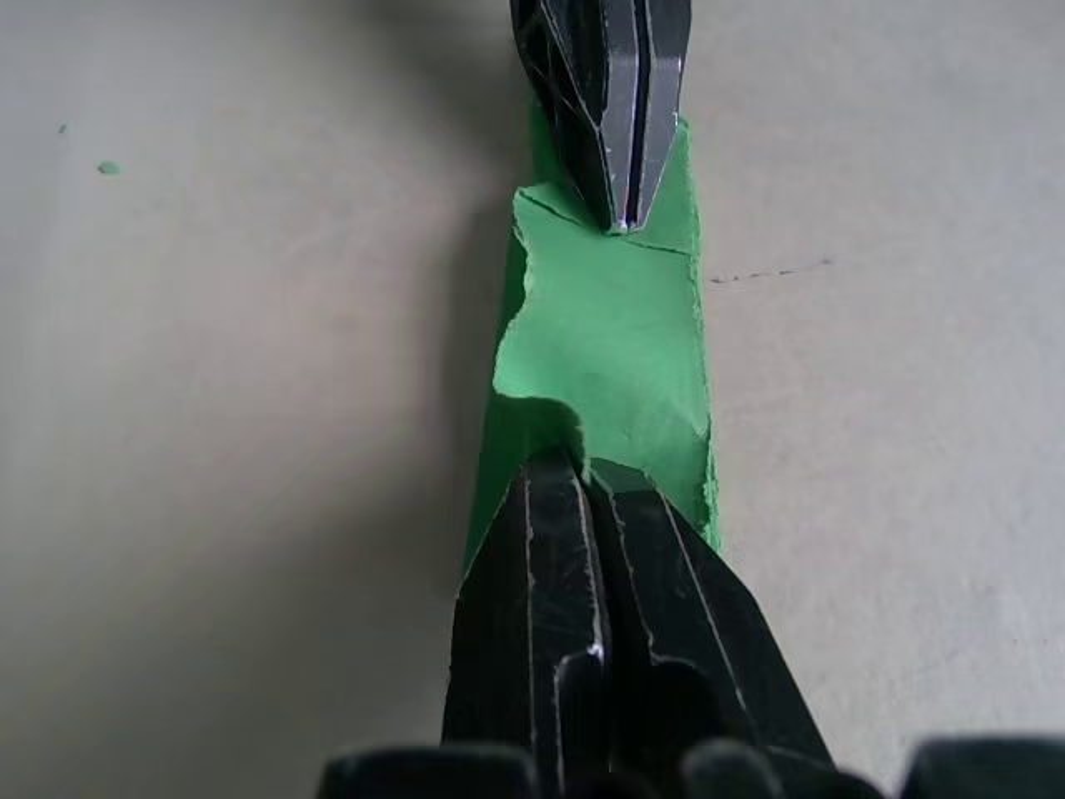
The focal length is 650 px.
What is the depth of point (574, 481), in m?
0.088
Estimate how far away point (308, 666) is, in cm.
8.5
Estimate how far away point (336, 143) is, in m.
0.126
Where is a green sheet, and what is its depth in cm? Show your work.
Pixel: (601, 353)
Opposite edges: (498, 342), (702, 334)
Apparent size = √((702 - 498)² + (342 - 334)²) = 204 px
True size ≈ 3.8 cm
Distance = focal length × true size / apparent size = 650 × 3.8 / 204 = 12.1 cm
